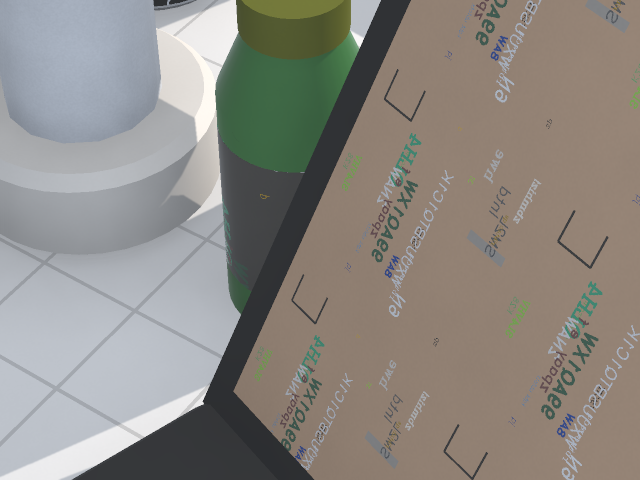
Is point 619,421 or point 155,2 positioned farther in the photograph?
point 155,2

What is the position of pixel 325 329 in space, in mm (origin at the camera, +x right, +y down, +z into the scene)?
(1, 23, 391)

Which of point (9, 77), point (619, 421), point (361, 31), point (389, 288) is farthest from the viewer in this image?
point (361, 31)

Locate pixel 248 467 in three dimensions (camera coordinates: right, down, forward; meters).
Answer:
(-0.019, 0.062, 0.410)

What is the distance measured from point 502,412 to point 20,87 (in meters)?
0.190

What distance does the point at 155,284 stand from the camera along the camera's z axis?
18.64 inches

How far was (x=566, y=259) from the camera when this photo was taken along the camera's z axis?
0.337m

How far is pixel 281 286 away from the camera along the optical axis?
40.2 centimetres

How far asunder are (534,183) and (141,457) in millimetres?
140

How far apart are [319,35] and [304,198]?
0.139ft

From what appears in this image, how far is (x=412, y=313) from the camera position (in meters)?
0.370

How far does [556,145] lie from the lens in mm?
338

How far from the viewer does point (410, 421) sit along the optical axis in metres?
0.372

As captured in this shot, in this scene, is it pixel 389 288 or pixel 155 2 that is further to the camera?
pixel 155 2

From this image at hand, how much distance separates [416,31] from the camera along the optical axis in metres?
0.365

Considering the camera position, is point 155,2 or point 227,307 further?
point 155,2

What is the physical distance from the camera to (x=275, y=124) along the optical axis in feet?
1.313

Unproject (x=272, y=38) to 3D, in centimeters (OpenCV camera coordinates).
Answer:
(-1.2, -5.1, 38.7)

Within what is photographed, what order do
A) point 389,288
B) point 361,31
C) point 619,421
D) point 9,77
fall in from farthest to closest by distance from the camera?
point 361,31, point 9,77, point 389,288, point 619,421

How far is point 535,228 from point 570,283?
0.050ft

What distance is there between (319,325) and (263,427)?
37mm

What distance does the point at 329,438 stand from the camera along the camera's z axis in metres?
0.392

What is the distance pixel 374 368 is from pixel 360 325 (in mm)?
11
